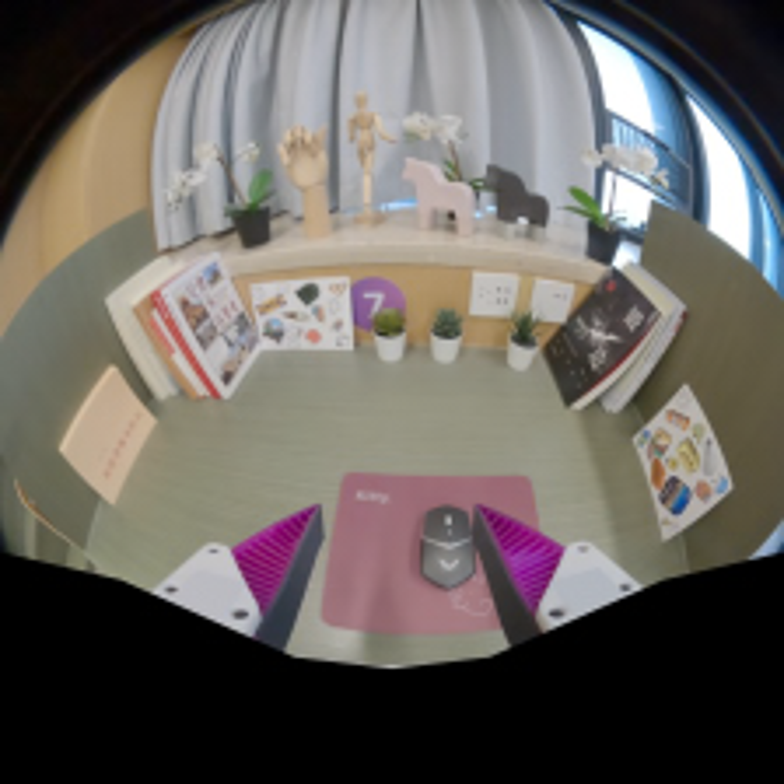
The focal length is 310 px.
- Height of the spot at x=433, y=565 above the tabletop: 3.2 centimetres
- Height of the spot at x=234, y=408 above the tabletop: 0.0 centimetres
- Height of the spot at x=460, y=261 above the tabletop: 18.2 centimetres
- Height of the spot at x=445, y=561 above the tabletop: 3.4 centimetres
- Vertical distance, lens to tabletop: 36.5 centimetres
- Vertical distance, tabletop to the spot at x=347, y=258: 18.6 centimetres
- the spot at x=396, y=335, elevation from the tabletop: 4.5 centimetres
